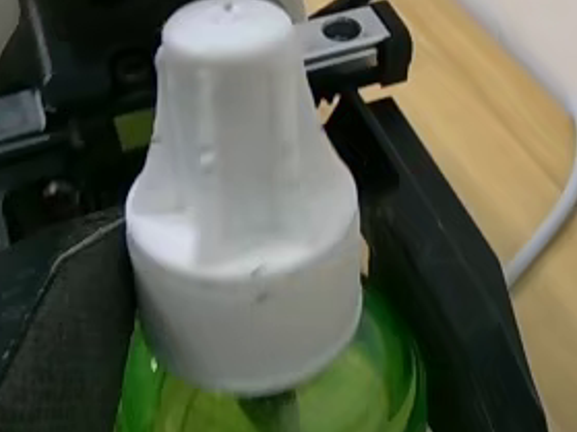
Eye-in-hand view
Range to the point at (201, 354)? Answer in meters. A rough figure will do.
0.10 meters.
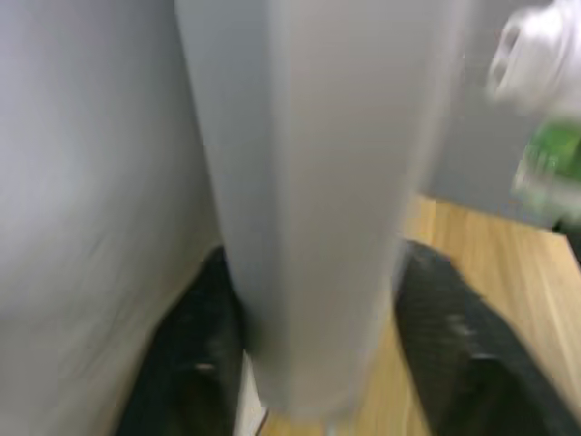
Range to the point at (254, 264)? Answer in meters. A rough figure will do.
0.06 meters.
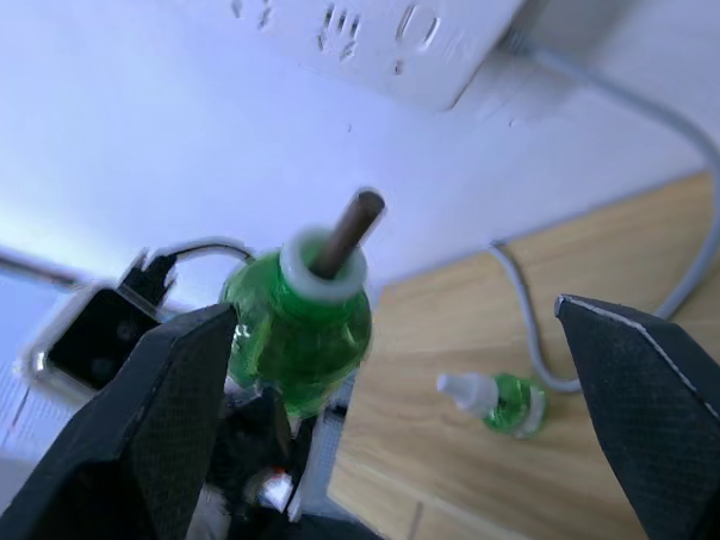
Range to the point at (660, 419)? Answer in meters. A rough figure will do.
0.07 meters.
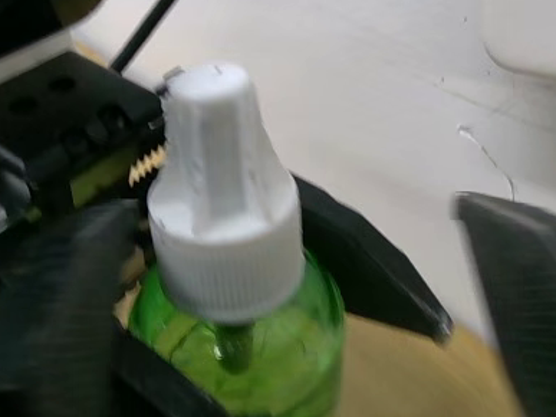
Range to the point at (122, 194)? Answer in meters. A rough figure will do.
0.13 meters.
